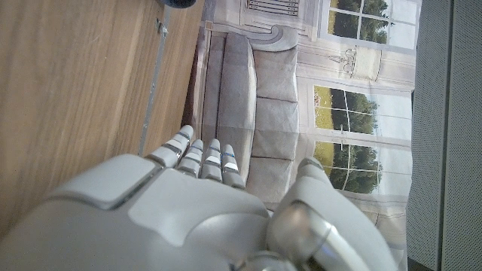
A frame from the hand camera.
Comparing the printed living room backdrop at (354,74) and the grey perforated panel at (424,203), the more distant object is the grey perforated panel.
